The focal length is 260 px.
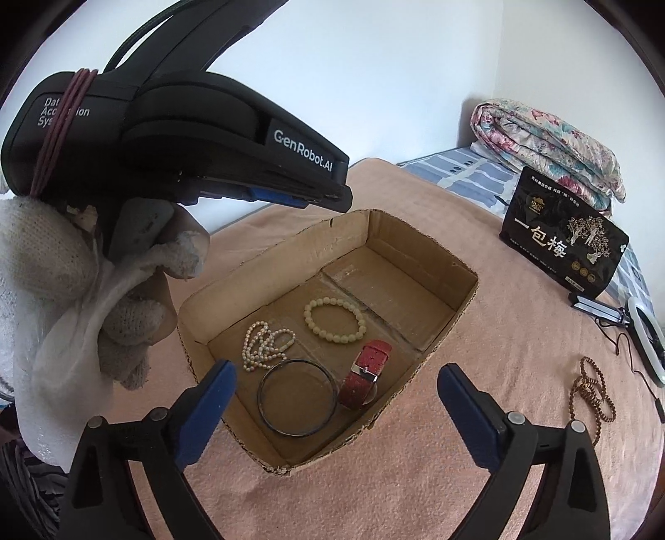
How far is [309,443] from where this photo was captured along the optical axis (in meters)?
0.183

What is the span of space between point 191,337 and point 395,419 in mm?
202

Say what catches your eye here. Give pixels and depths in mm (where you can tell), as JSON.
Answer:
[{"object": "pale bead bracelet", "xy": [335, 320]}, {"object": "pearl strand", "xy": [264, 347]}, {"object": "black printed package", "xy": [565, 245]}, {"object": "dark bangle", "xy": [296, 398]}, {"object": "open cardboard box", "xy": [419, 245], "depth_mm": 285}, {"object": "red-strap watch", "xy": [365, 374], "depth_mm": 172}]

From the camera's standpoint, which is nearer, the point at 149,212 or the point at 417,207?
the point at 149,212

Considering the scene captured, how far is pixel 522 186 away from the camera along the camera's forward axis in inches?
12.69

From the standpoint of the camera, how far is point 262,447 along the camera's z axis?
16.0 cm

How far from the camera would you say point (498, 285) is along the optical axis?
319 millimetres

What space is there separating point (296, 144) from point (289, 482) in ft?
0.743

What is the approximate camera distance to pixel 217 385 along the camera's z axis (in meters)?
0.090

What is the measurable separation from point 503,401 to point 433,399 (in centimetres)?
8.5

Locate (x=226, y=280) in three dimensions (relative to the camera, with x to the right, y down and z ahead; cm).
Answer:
(-10.4, -0.8, 23.1)

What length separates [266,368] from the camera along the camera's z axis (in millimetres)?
226

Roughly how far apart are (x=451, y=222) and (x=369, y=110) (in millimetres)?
319

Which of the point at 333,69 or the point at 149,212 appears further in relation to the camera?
the point at 333,69

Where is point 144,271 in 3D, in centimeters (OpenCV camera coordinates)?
(-6.4, -0.6, 6.9)

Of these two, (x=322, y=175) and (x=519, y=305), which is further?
(x=519, y=305)

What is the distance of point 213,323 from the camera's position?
0.786ft

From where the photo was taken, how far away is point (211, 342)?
243 mm
